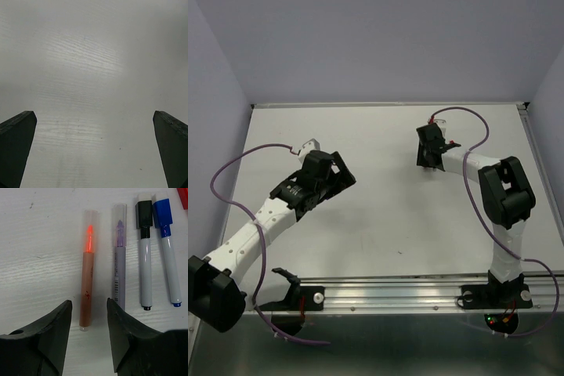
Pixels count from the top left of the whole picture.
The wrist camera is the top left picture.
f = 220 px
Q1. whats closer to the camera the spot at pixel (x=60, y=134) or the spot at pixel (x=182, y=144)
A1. Of the spot at pixel (x=60, y=134) and the spot at pixel (x=182, y=144), the shallower in depth is the spot at pixel (x=182, y=144).

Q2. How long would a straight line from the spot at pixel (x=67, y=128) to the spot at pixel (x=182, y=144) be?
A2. The direct distance between the spot at pixel (x=67, y=128) and the spot at pixel (x=182, y=144) works out to 22.3 cm.

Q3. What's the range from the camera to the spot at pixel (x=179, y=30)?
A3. The distance between the lens and the spot at pixel (x=179, y=30) is 36.3 cm.

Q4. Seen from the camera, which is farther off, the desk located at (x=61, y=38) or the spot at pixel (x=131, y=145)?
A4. Looking at the desk located at (x=61, y=38) and the spot at pixel (x=131, y=145), the one further back is the spot at pixel (x=131, y=145).

